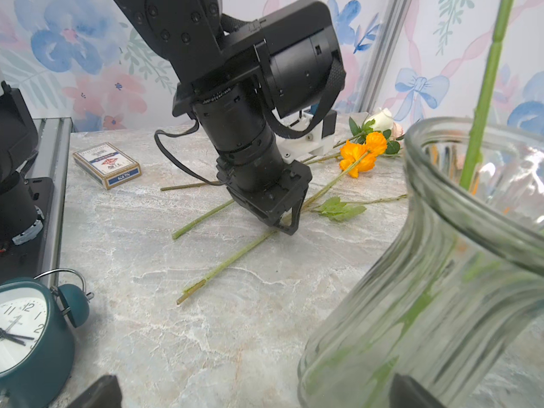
**Which way, up or down in its own camera frame, should the end effector shift to point directly at the vase at (x=469, y=273)?**
up

**Does the vase at (x=469, y=273) sit on the left-hand side of the gripper in this picture? (yes/no)**
No.

**tcp to the vase at (x=469, y=273) along the approach axis, how far
Report lengths in inches. A rough figure will do. Just the number.**
1

